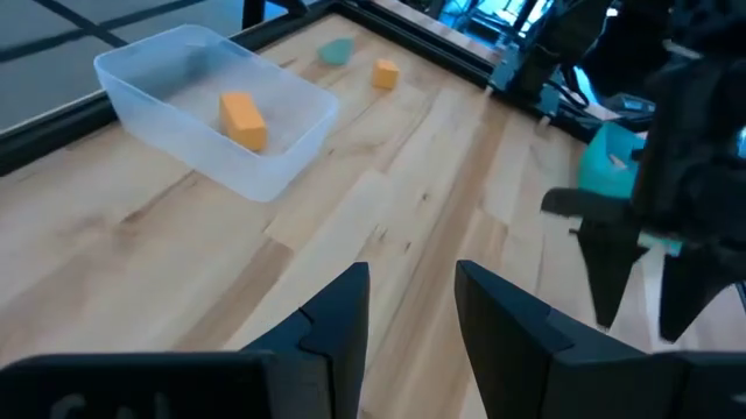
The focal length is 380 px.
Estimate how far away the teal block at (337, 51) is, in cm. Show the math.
Real span ≈ 5.5 cm
Edge pixels: (318, 51), (352, 51)
Span in pixels = 352 - 318 = 34 px
Depth = focal length · real span / span in pixels = 380 · 5.5 / 34 = 61.5 cm
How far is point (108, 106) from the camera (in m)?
0.355
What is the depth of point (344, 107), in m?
0.497
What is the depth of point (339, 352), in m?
0.065
